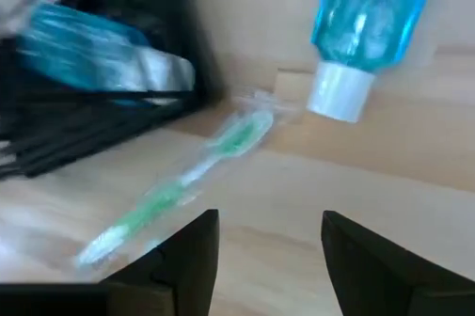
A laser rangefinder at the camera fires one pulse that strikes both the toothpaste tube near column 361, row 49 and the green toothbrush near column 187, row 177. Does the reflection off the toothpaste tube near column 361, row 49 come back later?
No
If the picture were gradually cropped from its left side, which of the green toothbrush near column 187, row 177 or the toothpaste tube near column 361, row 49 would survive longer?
The toothpaste tube
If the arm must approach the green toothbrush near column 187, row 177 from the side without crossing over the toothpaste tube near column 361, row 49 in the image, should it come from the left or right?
Left
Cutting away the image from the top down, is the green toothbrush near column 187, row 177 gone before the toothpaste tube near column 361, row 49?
No
